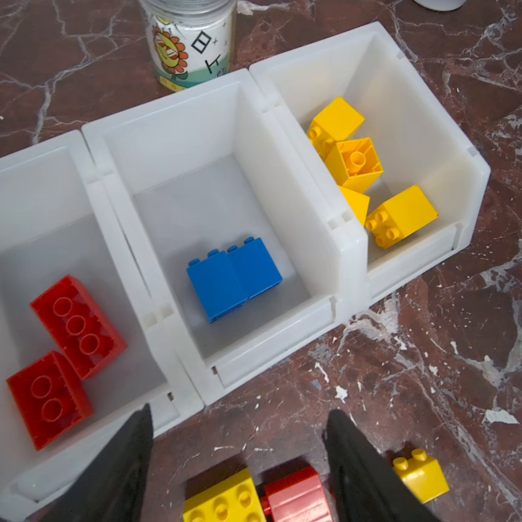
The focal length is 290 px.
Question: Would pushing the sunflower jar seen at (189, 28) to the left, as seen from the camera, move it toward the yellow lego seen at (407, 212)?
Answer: no

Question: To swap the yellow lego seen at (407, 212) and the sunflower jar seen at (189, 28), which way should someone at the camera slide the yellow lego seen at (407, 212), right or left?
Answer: left

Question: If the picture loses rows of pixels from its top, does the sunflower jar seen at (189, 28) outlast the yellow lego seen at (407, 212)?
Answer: no

